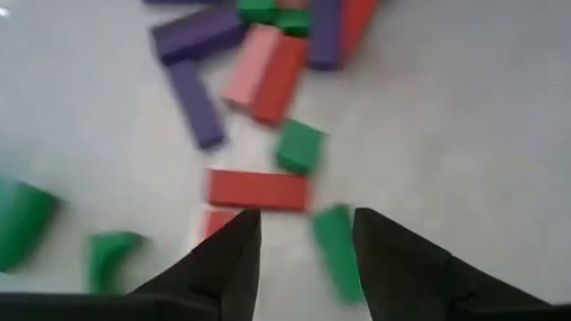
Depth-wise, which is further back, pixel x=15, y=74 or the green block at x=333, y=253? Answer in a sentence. Pixel x=15, y=74 lies farther out.
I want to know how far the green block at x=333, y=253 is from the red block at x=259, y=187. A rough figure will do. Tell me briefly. Just about 3 in.
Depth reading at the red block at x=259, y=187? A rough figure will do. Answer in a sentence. The red block at x=259, y=187 sits about 10 in away.
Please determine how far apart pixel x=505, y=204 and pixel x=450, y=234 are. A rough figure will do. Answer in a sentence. They're about 2 in apart.
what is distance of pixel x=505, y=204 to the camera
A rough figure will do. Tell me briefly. About 11 in from the camera.
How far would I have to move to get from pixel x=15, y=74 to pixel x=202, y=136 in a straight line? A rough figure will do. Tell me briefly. About 7 in, straight-line.
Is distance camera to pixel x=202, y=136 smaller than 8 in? No.
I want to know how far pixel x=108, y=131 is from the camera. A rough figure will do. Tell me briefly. 11 in, roughly.
